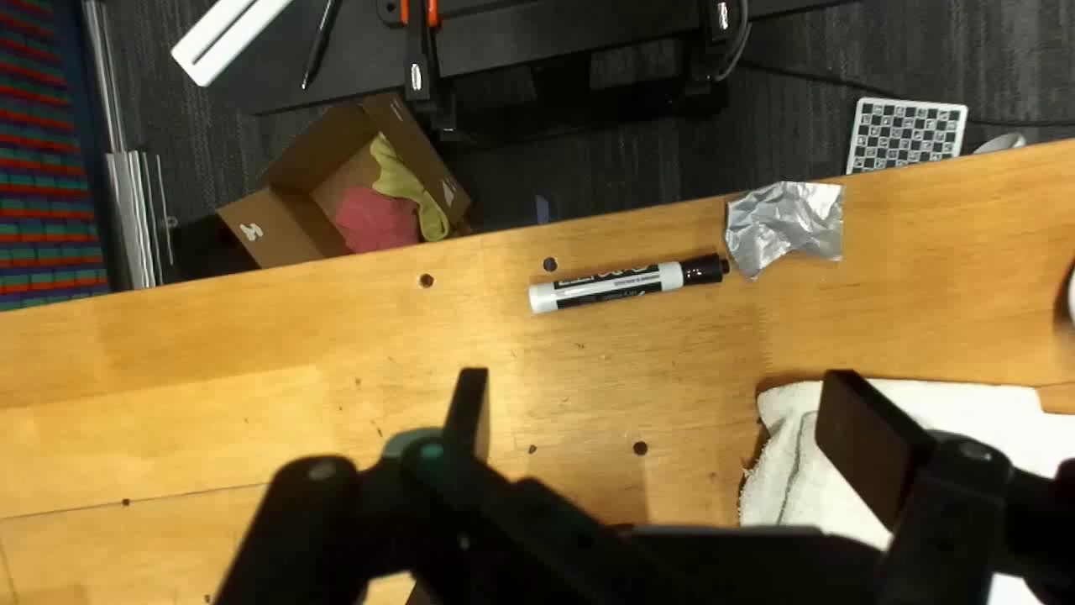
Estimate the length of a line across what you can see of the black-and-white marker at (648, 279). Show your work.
Physical span: about 12.0 cm
Opposite edges: (529, 300), (729, 266)
Apparent span = sqrt((729 - 529)^2 + (300 - 266)^2) = 203 px
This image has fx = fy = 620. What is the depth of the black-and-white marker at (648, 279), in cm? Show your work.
Depth = focal length * physical span / apparent span = 620 * 12.0 / 203 = 36.7 cm
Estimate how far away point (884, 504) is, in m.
0.131
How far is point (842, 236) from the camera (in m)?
0.367
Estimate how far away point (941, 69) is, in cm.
113.5
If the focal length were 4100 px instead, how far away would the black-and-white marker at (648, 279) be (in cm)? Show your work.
Depth = focal length * physical span / apparent span = 4100 * 12.0 / 203 = 242.4 cm
